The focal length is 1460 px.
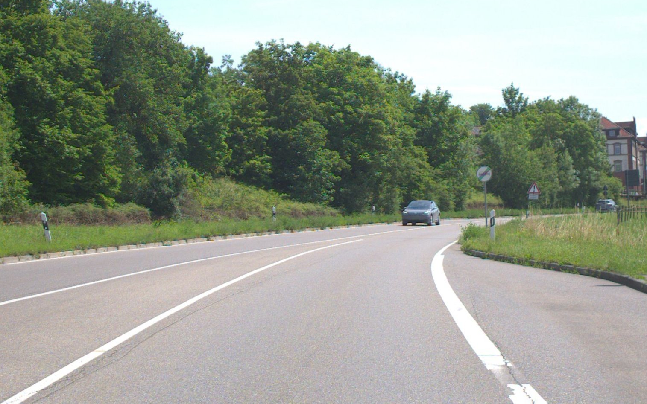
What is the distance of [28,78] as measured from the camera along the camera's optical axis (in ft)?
192

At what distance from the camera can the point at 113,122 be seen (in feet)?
207

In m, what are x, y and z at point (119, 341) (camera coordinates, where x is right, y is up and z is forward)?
(-2.18, -1.49, 15.68)

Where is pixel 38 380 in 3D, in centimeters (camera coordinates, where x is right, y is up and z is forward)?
(-241, -150, 1236)

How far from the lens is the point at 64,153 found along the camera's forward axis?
59.5m

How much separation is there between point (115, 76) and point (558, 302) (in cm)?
4605

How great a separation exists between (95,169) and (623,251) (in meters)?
36.4

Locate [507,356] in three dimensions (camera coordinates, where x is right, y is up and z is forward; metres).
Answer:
(1.82, -1.51, 14.39)

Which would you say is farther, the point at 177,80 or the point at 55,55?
the point at 177,80

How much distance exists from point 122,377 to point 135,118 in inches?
2222

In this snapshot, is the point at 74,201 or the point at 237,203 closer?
the point at 74,201

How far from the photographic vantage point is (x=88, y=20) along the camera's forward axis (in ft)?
221

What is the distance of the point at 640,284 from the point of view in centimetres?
2533

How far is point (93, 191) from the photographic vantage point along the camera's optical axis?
6640 cm

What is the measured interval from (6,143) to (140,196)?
835 inches

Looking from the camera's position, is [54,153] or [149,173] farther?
[149,173]

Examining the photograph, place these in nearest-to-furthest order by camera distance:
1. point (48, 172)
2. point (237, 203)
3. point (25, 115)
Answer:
point (25, 115) < point (48, 172) < point (237, 203)

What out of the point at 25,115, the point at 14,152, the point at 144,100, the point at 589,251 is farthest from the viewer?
the point at 144,100

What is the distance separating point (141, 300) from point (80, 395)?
10.2 meters

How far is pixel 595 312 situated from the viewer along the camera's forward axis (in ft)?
65.7

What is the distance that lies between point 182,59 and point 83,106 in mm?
10023

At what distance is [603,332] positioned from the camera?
1696cm

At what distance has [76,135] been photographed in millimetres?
59667
